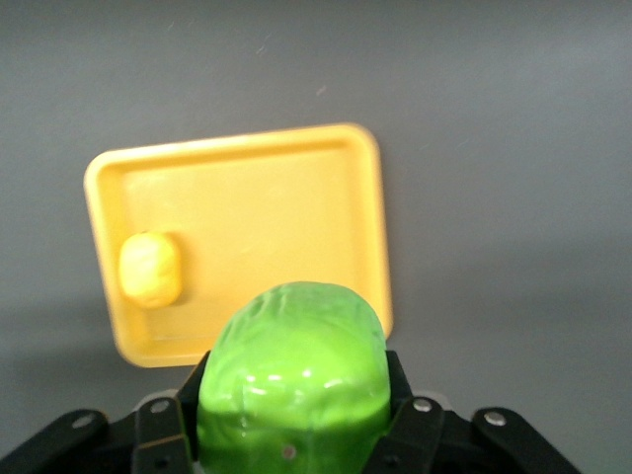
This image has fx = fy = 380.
1. Of the tray at <267, 208> and the apple at <291, 364>, which has the smaller depth?
apple
2. what is distance of the potato at <151, 269> to the camera
(Unit: meters) Leave out the unit.
0.42
3. How far does the camera sit from the surface at <392, 275>, in meters? Leave out the unit.
0.47
4. depth of the surface at <295, 254>
(Unit: meters) Leave out the unit.
0.47
5. Depth of the surface at <244, 242> from the viewer, in meters? Leave out the unit.
0.47
6. Determine the distance from the potato at <151, 269> to the surface at <560, 425>. (Unit: meters) Leave out the unit.
0.54
